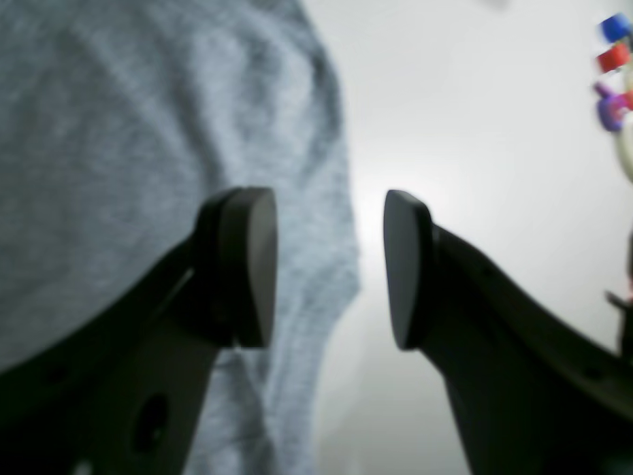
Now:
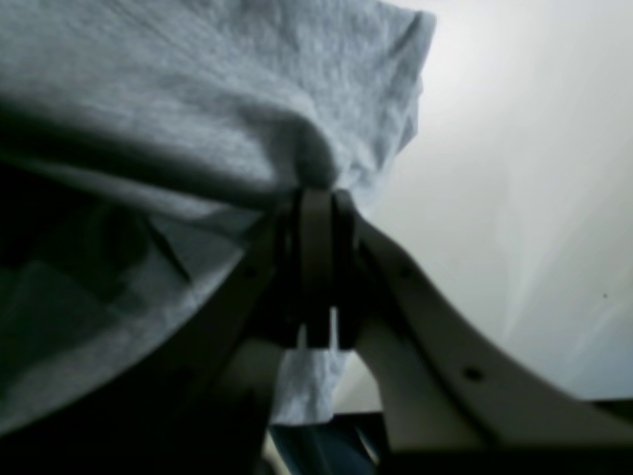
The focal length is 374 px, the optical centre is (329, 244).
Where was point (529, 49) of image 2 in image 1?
[458, 214]
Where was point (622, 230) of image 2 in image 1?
hidden
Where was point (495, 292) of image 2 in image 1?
hidden
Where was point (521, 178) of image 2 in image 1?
hidden
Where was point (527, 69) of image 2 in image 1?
[459, 228]
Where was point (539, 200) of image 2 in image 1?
hidden
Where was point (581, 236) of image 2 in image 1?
hidden
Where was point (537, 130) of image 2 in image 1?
hidden
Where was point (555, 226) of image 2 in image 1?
hidden
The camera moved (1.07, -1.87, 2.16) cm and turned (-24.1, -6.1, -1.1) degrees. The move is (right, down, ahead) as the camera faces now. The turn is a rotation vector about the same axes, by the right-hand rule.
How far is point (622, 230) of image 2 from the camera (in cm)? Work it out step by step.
Same point in image 1: hidden, so can't triangulate
Depth ~ 36.4 cm
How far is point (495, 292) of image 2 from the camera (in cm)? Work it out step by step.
Same point in image 1: hidden, so can't triangulate
Depth ~ 29.8 cm
